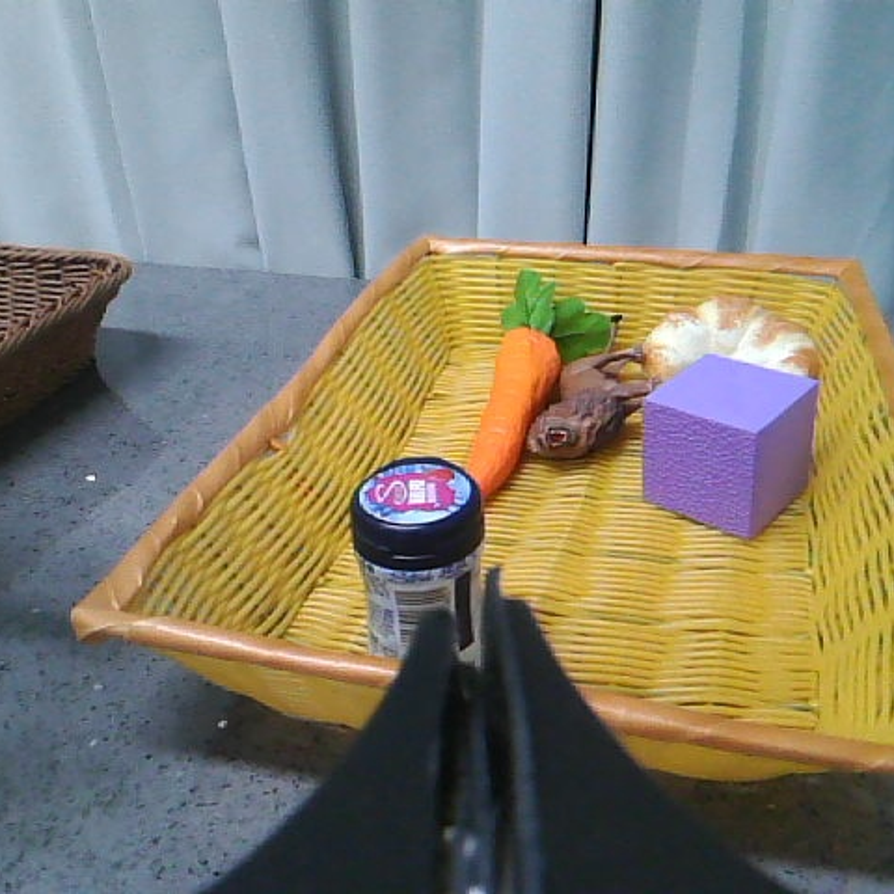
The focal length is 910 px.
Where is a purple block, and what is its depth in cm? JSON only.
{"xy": [729, 423], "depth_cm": 41.0}
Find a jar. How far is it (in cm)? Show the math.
Location: (418, 507)
Edge pixels: (360, 558), (479, 558)
Apparent span = 479 - 360 = 119 px
Actual span: about 4.2 cm
Depth = focal length * actual span / apparent span = 910 * 4.2 / 119 = 32.1 cm
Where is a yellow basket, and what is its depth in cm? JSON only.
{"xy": [790, 650], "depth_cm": 36.6}
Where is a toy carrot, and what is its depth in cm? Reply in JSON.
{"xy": [550, 334], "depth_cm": 56.3}
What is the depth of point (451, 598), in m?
0.326
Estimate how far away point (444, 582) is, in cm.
32.1
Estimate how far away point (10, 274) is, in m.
0.637
